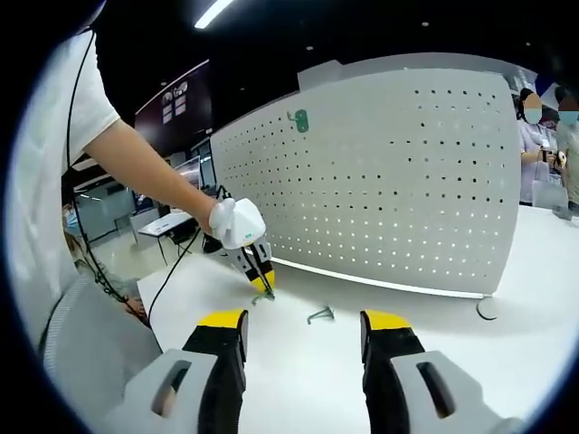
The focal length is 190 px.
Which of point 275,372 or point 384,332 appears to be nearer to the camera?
point 384,332

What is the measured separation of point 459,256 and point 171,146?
101.5 centimetres

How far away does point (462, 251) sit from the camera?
21.9 centimetres

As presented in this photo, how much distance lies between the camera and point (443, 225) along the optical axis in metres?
0.23

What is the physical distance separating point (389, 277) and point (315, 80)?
308.8 centimetres

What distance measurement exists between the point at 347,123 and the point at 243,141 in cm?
26.3

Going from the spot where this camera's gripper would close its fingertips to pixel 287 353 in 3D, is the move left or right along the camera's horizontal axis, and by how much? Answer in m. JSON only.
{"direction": "left", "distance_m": 0.030}

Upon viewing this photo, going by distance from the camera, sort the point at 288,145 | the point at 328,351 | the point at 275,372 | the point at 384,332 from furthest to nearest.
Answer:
the point at 288,145, the point at 328,351, the point at 275,372, the point at 384,332

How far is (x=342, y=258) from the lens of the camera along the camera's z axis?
1.201 ft

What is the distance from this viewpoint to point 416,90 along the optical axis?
0.18 m

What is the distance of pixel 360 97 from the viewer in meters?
0.24

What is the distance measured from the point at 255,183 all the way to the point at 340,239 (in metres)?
0.24

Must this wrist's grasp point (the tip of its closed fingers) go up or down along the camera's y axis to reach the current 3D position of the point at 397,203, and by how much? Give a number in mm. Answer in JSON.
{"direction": "up", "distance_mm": 85}

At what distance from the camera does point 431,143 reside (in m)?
0.20

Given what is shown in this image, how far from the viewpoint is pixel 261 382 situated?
0.18 metres

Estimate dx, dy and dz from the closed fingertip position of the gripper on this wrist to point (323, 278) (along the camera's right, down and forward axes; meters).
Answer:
(0.038, 0.063, 0.263)

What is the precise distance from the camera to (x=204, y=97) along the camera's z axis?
55.4 centimetres

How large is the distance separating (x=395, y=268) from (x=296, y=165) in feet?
0.87

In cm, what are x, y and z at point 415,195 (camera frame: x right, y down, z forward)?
(17.2, -4.0, 24.6)

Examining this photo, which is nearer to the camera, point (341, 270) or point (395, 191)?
point (395, 191)

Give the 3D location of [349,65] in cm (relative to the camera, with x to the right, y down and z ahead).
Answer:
(76.3, -243.4, 213.7)

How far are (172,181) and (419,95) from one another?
403 millimetres

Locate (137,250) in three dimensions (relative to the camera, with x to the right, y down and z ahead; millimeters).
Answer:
(-3332, 573, 2817)

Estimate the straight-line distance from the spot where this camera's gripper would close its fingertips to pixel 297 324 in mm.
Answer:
186

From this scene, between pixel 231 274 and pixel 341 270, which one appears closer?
pixel 341 270

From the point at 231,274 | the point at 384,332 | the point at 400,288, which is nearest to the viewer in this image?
the point at 384,332

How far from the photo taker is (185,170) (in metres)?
0.80
